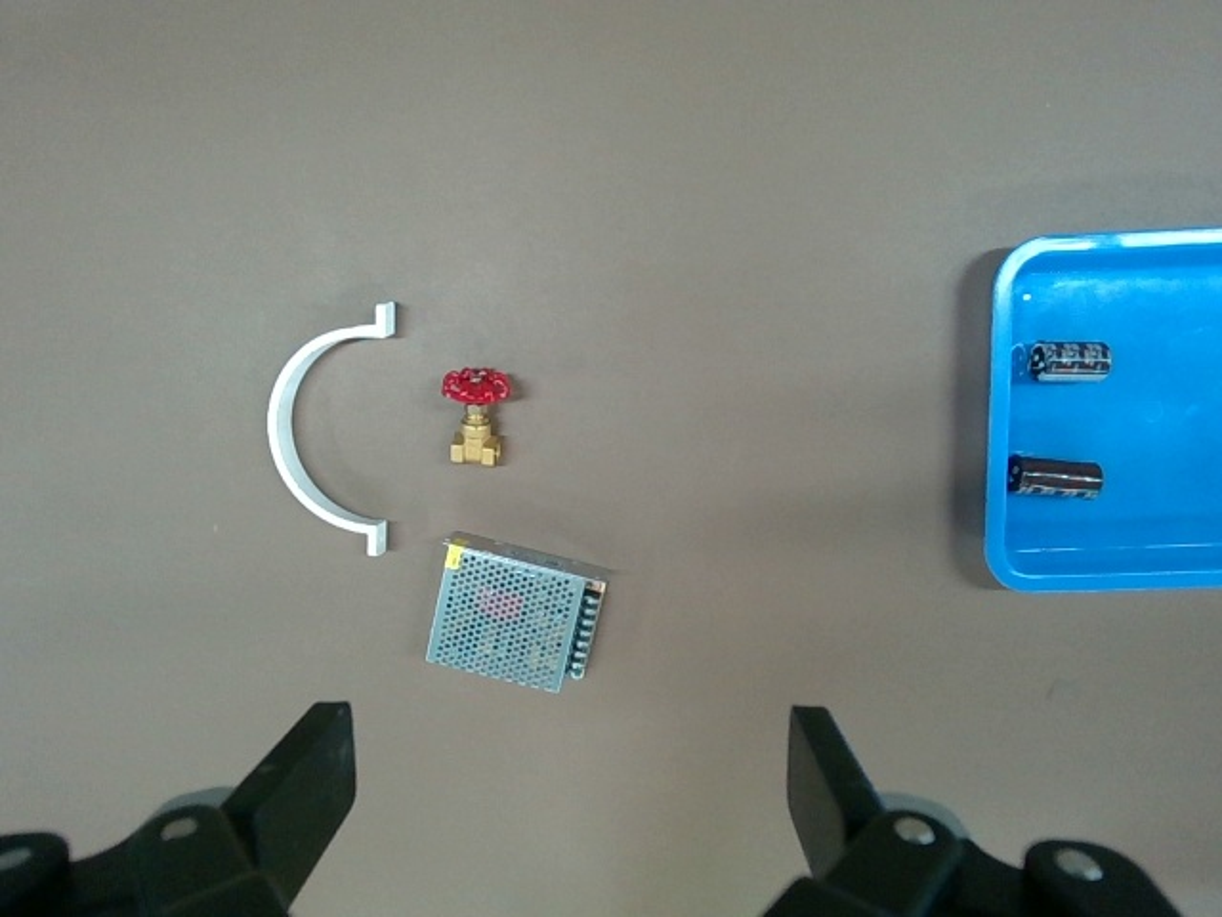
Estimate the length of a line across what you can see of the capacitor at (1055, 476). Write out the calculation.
Real size ~ 6.8 cm
Endpoints: (1008, 473), (1103, 480)
Size in pixels = sqrt((1103 - 1008)**2 + (480 - 473)**2) = 95 px
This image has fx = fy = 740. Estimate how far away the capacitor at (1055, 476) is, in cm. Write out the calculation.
Depth = focal length * real size / size in pixels = 740 * 6.8 / 95 = 53.0 cm
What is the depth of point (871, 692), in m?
0.612
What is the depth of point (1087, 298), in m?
0.556
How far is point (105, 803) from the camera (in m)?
0.657
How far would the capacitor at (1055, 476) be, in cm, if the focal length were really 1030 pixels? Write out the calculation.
Depth = focal length * real size / size in pixels = 1030 * 6.8 / 95 = 73.7 cm
